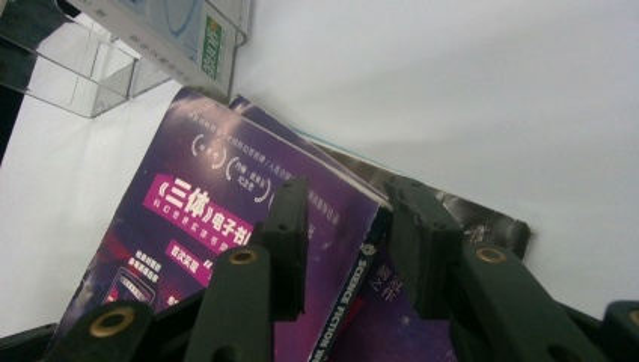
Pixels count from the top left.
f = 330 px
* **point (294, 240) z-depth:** 0.072 m.
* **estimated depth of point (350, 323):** 0.133 m.
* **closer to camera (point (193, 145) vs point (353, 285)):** Point (353, 285).
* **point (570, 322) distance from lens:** 0.051 m.
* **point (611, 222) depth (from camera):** 0.110 m.
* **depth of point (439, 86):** 0.157 m.
